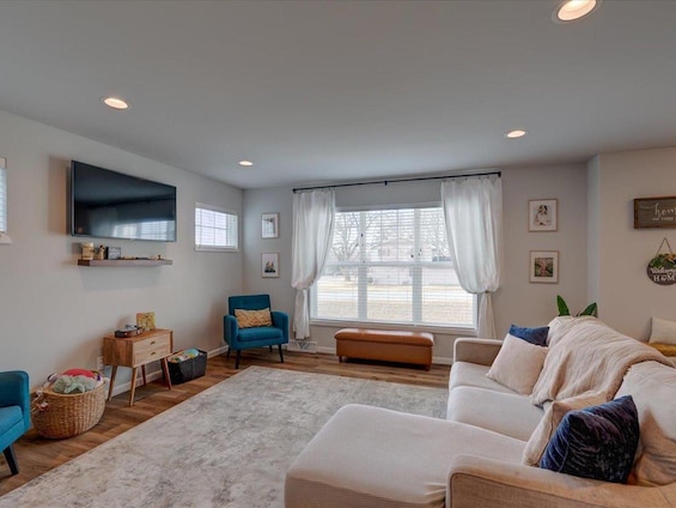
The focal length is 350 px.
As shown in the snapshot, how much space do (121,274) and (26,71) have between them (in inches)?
80.2

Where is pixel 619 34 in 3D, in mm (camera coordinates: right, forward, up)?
(1431, 1791, 1117)

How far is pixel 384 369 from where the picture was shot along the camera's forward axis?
14.2 ft

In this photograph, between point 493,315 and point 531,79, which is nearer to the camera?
point 531,79

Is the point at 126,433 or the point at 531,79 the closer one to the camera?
the point at 531,79

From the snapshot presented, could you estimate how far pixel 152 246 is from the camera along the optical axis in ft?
13.1

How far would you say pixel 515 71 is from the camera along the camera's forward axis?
2125 millimetres

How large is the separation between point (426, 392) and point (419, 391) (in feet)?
0.24

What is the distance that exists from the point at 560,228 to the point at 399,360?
8.14ft

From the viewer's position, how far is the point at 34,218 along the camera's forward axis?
2867mm

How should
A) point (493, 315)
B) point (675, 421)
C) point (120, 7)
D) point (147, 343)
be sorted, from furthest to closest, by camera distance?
1. point (493, 315)
2. point (147, 343)
3. point (120, 7)
4. point (675, 421)

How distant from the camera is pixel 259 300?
5.08m

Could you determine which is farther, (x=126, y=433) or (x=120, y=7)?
(x=126, y=433)

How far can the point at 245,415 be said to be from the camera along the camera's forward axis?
3.05m

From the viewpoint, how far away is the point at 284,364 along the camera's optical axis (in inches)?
178

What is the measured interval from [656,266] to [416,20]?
358 centimetres

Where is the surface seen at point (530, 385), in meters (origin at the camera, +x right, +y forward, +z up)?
(1.33, 2.42, -0.90)

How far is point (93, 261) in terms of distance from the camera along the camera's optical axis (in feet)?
10.4

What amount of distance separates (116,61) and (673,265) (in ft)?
16.3

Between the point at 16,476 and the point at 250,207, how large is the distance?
403 centimetres

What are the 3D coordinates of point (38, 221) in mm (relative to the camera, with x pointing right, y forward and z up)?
(-2472, 2902, 272)

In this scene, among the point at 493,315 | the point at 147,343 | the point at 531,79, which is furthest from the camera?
the point at 493,315

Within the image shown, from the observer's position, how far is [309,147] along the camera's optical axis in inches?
139
